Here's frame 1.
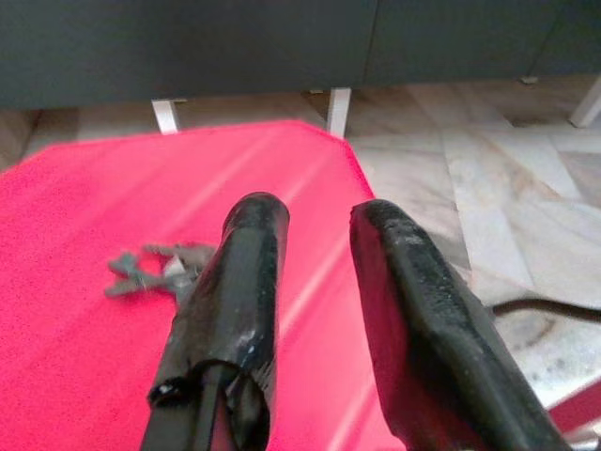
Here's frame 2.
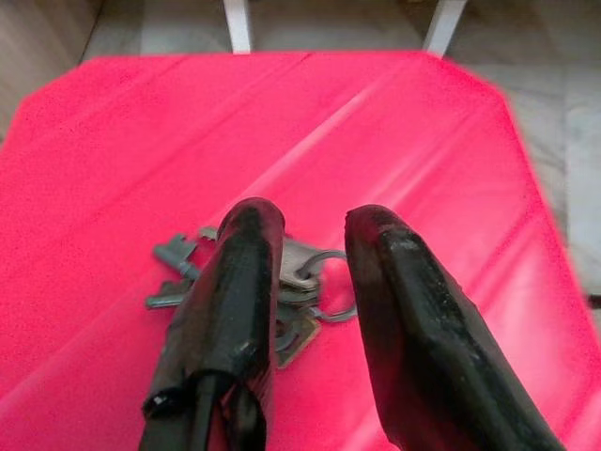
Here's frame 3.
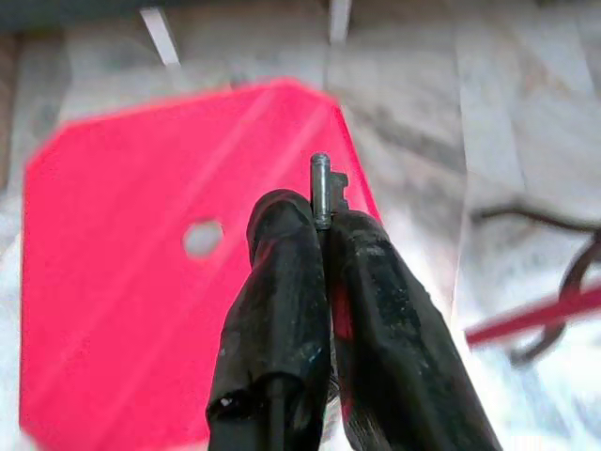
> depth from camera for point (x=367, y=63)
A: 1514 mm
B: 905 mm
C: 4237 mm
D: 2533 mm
B: 905 mm
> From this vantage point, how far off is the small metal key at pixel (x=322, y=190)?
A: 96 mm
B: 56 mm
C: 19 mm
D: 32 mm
A: 96 mm
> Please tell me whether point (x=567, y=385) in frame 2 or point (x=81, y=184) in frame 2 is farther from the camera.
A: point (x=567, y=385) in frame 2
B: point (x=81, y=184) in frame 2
B: point (x=81, y=184) in frame 2
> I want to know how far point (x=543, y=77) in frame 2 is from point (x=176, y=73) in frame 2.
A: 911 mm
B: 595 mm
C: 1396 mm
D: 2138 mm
A: 911 mm
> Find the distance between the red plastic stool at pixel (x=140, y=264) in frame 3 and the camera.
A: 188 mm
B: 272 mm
B: 272 mm
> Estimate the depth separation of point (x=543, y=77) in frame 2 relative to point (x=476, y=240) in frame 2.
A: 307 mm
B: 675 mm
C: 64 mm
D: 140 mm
B: 675 mm
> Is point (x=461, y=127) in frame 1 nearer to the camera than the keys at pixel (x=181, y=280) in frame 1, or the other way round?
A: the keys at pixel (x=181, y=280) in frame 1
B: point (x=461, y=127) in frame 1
A: the keys at pixel (x=181, y=280) in frame 1
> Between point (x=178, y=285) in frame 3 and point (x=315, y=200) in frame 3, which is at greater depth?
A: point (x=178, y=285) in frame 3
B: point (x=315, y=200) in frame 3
A: point (x=178, y=285) in frame 3
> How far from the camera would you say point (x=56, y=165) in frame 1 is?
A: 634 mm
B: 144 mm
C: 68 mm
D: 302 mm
D: 302 mm
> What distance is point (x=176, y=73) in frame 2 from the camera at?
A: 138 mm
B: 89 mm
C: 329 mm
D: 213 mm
D: 213 mm
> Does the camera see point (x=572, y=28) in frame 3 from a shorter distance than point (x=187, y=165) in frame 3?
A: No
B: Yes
A: No
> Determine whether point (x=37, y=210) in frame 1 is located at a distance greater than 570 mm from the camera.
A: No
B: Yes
A: No
